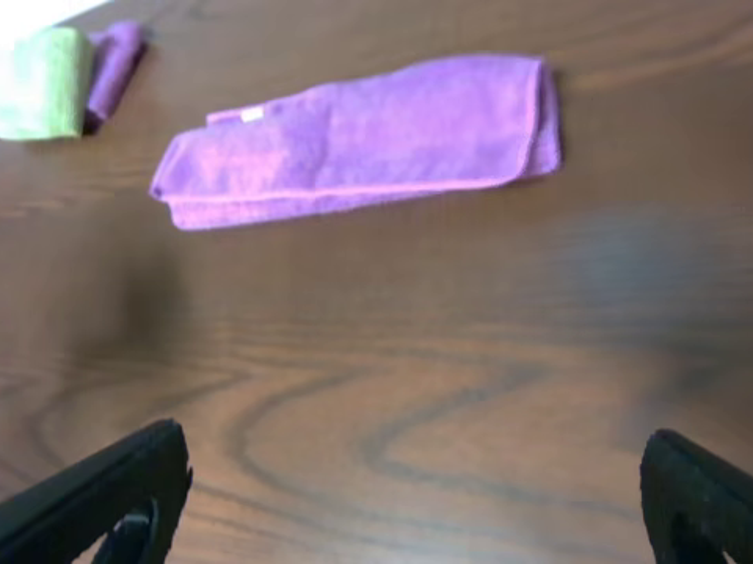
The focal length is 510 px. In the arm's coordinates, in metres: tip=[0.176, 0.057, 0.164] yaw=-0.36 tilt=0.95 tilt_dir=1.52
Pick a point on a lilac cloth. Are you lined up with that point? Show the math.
Lilac cloth: at (435, 127)
Going straight down, the gripper lands at: (559, 503)
Gap right in the picture ≈ -0.048 m
Gap up in the picture ≈ 0.228 m
Picture right, in the arm's axes = (cos(yaw), sin(yaw)) = (cos(-0.36), sin(-0.36)) = (0.936, -0.352)
Picture up, in the arm's axes = (-sin(yaw), cos(yaw)) = (0.352, 0.936)
Move = gap right × picture right + gap up × picture up = -0.048 × (0.936, -0.352) + 0.228 × (0.352, 0.936) = (0.035, 0.230) m
Target = tip + move = (0.176, 0.057) + (0.035, 0.230) = (0.211, 0.287) m
Distance to move = √(0.035² + 0.230²) = 0.233 m
Lined up (within 0.02 m)? 0.233 ≥ 0.02, so no
